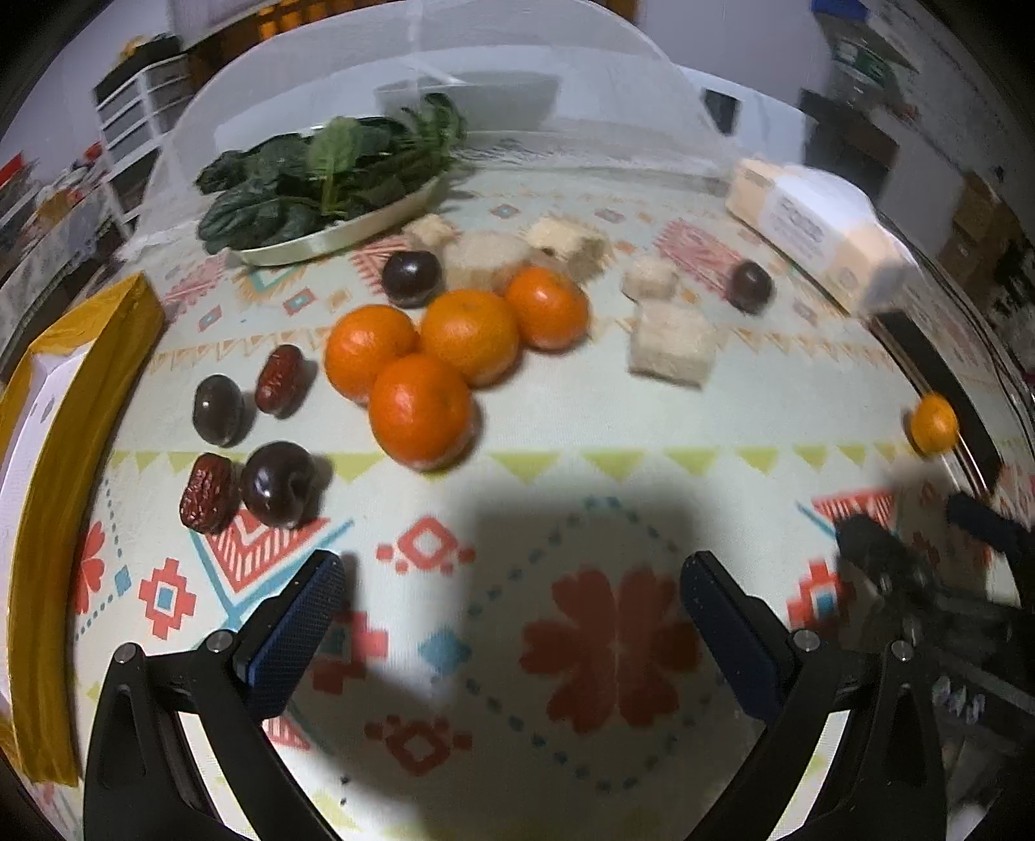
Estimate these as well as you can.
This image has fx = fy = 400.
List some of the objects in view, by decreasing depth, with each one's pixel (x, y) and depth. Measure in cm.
1. white plate: [345, 234], 20.2 cm
2. green leafy vegetable: [285, 187], 18.4 cm
3. beige bread cube: [431, 232], 17.1 cm
4. beige bread cube: [650, 277], 16.9 cm
5. dark purple grape: [750, 288], 16.9 cm
6. beige bread cube: [583, 251], 16.7 cm
7. dark purple grape: [410, 279], 16.5 cm
8. beige bread cube: [482, 259], 14.9 cm
9. dried red date: [280, 382], 13.6 cm
10. beige bread cube: [671, 341], 13.5 cm
11. dark purple grape: [218, 415], 12.5 cm
12. dried red date: [209, 502], 10.9 cm
13. dark purple grape: [277, 481], 10.6 cm

